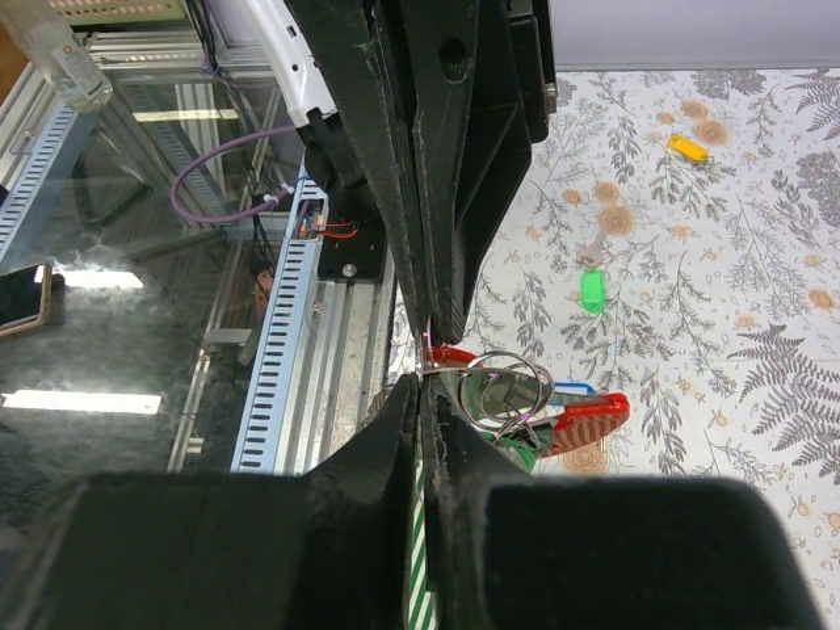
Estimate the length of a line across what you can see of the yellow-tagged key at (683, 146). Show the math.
True span ≈ 4.7 cm
Edges: (669, 138), (705, 158)
Span in pixels = √((705 − 669)² + (158 − 138)²) = 41 px
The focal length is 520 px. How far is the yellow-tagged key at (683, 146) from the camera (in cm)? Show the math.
Distance from the camera = focal length × true span / span in pixels = 520 × 4.7 / 41 = 59.6 cm
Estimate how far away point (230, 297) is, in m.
0.55
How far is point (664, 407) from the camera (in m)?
0.46
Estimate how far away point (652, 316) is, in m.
0.50
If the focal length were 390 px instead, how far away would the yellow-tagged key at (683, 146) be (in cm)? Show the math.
Distance from the camera = focal length × true span / span in pixels = 390 × 4.7 / 41 = 44.7 cm
